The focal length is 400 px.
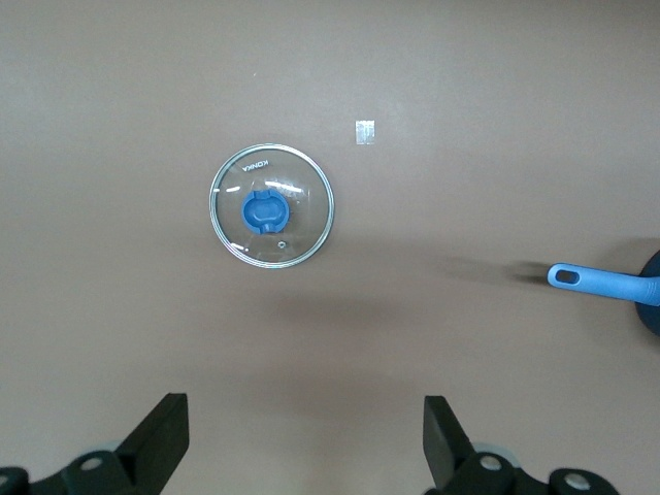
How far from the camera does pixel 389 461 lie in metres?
0.626

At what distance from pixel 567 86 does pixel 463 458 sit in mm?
547

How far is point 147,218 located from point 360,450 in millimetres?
476

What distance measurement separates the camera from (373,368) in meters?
0.597

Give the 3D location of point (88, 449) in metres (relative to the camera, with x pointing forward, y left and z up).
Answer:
(0.649, 0.402, -0.323)

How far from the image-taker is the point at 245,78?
0.523m

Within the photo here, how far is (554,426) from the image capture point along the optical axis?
1.963ft

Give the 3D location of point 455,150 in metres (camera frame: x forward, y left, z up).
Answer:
(0.529, -0.162, 0.135)

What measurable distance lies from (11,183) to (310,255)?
440 millimetres

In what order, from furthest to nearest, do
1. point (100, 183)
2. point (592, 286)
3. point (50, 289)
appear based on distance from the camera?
point (50, 289) > point (100, 183) > point (592, 286)

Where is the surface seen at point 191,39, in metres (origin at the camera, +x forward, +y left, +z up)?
(0.516, 0.185, 0.276)

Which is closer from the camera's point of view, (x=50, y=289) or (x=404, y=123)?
(x=404, y=123)

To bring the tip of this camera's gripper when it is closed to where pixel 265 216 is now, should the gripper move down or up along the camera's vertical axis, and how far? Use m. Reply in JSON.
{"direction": "up", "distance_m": 0.108}

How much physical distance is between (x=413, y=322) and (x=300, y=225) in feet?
0.701

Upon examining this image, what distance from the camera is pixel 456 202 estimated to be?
543 mm

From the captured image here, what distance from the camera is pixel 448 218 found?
54.8 centimetres

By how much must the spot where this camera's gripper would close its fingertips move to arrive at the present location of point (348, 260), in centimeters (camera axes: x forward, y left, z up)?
(40.2, -3.1, 5.0)

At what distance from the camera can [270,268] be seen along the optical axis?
57.1 centimetres

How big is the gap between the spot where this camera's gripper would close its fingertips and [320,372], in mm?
454

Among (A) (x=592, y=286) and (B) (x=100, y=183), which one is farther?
(B) (x=100, y=183)

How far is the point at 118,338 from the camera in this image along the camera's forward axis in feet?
1.991

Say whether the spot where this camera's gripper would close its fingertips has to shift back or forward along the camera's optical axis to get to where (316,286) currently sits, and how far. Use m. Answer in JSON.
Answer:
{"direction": "forward", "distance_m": 0.412}

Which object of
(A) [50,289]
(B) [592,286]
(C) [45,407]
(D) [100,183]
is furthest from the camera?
(C) [45,407]

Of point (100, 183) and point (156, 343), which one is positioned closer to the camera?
point (100, 183)

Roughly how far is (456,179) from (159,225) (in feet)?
1.375

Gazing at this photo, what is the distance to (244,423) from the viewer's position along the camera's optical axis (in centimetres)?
62.5

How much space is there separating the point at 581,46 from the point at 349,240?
1.253ft
